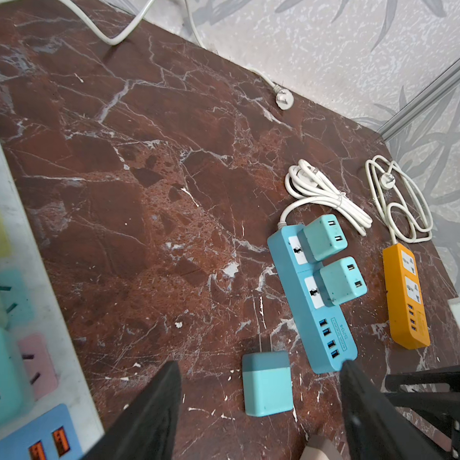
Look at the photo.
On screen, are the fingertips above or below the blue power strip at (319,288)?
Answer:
In the image, the fingertips are below the blue power strip at (319,288).
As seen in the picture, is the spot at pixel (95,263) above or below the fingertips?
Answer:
The spot at pixel (95,263) appears above the fingertips in the picture.
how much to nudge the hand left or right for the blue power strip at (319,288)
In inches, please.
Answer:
It's 2.7 inches to the right.
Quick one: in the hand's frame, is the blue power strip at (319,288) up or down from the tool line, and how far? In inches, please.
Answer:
It's 4.3 inches down.
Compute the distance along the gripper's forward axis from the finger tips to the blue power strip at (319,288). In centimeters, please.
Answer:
17.9 centimeters.
